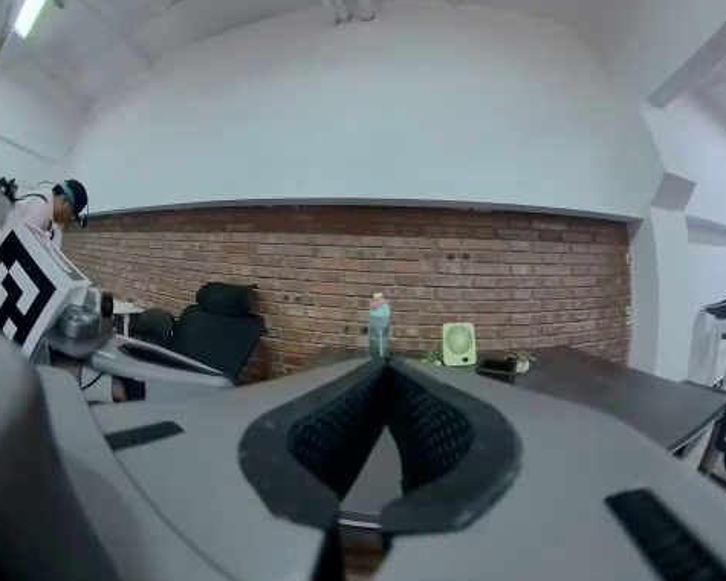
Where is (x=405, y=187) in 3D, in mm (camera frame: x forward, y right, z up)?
(908, 179, 440)

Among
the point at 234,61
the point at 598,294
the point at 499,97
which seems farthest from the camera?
the point at 234,61

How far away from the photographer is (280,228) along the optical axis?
45.40 inches

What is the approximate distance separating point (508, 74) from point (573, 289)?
126.1 centimetres

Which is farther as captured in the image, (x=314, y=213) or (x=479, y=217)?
(x=314, y=213)

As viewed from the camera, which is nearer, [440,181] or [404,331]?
[440,181]

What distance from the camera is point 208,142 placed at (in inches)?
42.96

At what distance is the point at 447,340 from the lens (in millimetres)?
872

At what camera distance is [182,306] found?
1.28 metres

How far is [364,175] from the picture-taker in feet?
3.07

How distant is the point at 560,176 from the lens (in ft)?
2.54

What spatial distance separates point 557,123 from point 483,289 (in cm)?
99.6

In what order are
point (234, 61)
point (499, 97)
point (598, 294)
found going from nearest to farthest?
1. point (499, 97)
2. point (598, 294)
3. point (234, 61)

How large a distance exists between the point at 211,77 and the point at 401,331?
2150mm

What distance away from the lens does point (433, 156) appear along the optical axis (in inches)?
34.72

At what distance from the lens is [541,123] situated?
77.1 cm

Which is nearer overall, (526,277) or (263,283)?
(526,277)

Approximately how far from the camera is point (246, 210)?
3.895ft

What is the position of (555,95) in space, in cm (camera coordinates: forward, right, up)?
(73.6, 107.3, 105.9)

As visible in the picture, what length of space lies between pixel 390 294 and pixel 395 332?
178 millimetres

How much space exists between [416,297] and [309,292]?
51.2 centimetres

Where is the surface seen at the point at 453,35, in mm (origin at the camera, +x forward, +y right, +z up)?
(819, 515, 1536)

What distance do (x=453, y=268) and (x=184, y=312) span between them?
4.528ft
